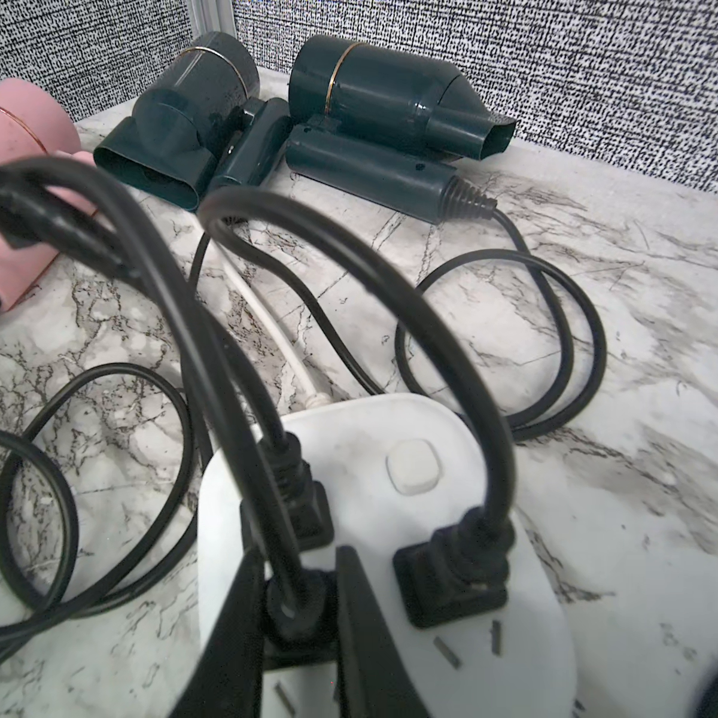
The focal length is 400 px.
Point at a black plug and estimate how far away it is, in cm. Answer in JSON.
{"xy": [453, 572], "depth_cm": 8.9}
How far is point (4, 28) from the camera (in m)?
0.40
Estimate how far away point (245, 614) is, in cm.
7.2
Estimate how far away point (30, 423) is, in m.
0.18
